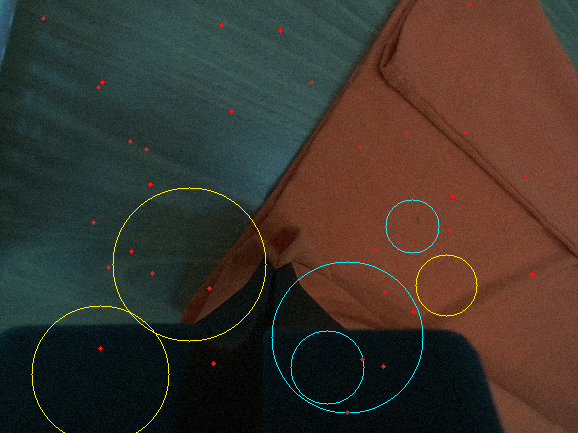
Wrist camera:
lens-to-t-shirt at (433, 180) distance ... 0.214 metres
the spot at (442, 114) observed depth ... 0.200 metres
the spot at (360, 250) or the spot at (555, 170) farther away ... the spot at (555, 170)
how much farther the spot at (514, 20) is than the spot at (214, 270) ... 0.028 metres
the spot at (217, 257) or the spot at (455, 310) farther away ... the spot at (455, 310)
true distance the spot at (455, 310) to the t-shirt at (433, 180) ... 0.098 metres
